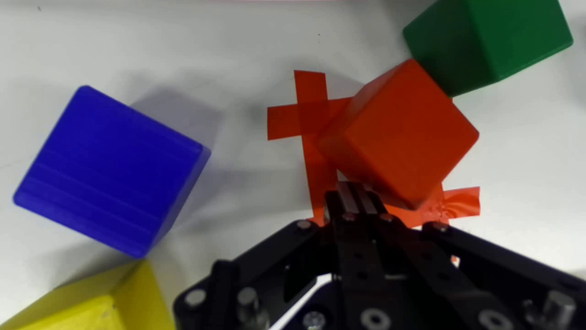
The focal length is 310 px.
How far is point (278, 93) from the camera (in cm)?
17.8
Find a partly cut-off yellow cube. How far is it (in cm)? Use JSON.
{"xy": [111, 301], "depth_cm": 11.5}
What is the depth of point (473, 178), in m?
0.199
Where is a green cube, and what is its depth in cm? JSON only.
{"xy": [477, 39], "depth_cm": 14.5}
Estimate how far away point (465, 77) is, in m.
0.160
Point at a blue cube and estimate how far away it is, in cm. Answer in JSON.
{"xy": [108, 181], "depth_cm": 11.5}
